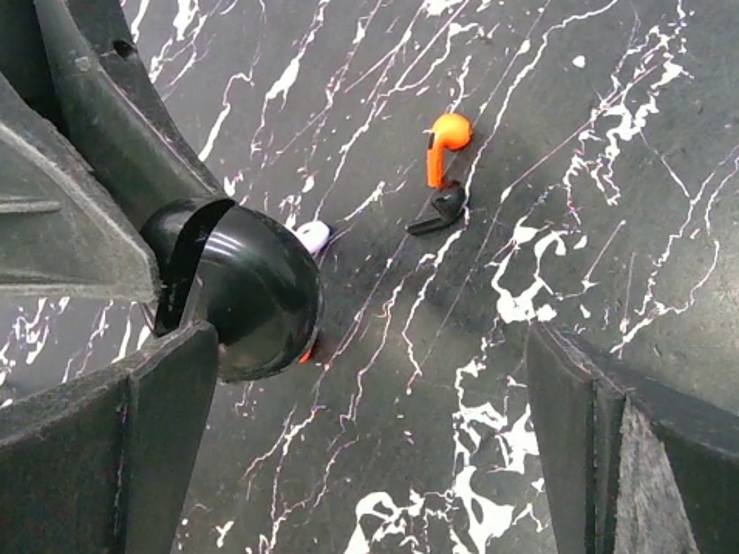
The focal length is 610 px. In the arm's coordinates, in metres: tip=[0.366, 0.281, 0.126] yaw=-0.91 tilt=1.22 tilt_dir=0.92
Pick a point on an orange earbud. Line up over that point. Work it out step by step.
Orange earbud: at (453, 129)
Spot straight below the gripper: (535, 363)
Offset right in the image ≈ -0.024 m
Offset up in the image ≈ 0.099 m
Image right, in the arm's axes = (cos(yaw), sin(yaw)) = (cos(-0.91), sin(-0.91)) = (0.614, -0.790)
Image up, in the arm's axes = (-sin(yaw), cos(yaw)) = (0.790, 0.614)
Move = offset right × image right + offset up × image up = -0.024 × (0.614, -0.790) + 0.099 × (0.790, 0.614) = (0.063, 0.080) m
New position = tip + move = (0.366, 0.281) + (0.063, 0.080) = (0.429, 0.361) m
Distance to move = √(0.063² + 0.080²) = 0.102 m
Lined up before moving (within 0.02 m)? 0.102 ≥ 0.02, so no
